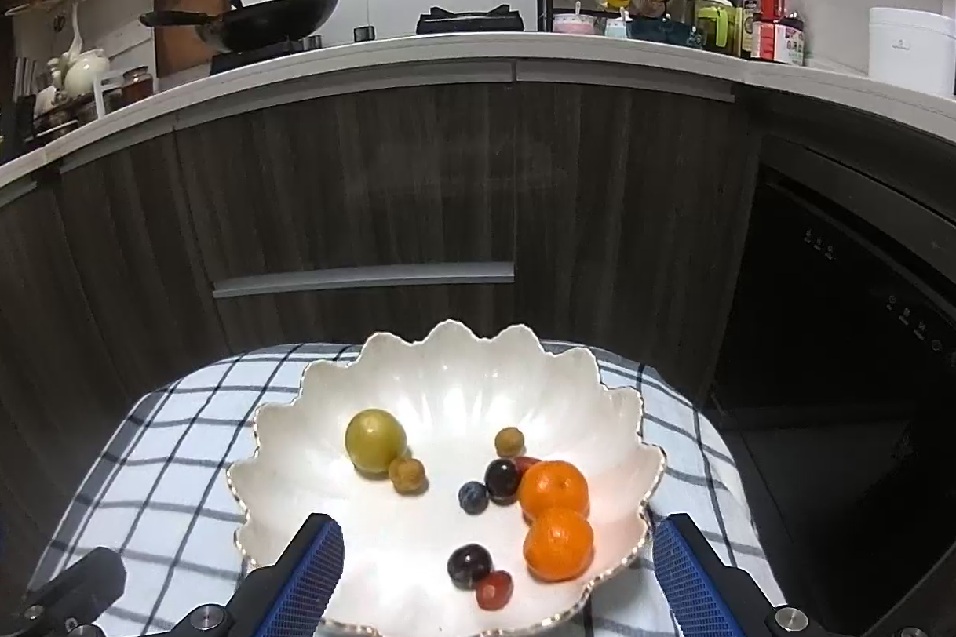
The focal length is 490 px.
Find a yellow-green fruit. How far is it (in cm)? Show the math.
Position in the image: (375, 437)
Opposite edges: (352, 419), (393, 460)
Apparent span = √((393 - 352)² + (460 - 419)²) = 58 px
Actual span ≈ 4.3 cm
Depth = focal length · actual span / apparent span = 490 · 4.3 / 58 = 36.3 cm
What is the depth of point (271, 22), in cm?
67.3
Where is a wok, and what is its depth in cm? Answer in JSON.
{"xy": [253, 26], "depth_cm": 66.4}
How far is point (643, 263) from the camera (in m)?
0.802
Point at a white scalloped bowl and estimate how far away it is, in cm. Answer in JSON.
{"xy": [454, 387], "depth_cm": 41.0}
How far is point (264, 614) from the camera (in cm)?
7.3
